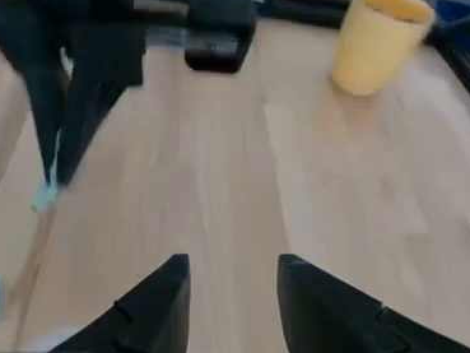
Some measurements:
Forward gap along the gripper's pointing direction between gripper tips and the cup in millimetres? Answer in JSON. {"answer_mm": 365}
Is the cup higher or lower than the gripper's aim point in the wrist camera, and by what distance in millimetres? Answer in JSON. Use signs: + is up. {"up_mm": 82}
The cup is on the left or the right of the end effector? Answer in JSON. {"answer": "right"}
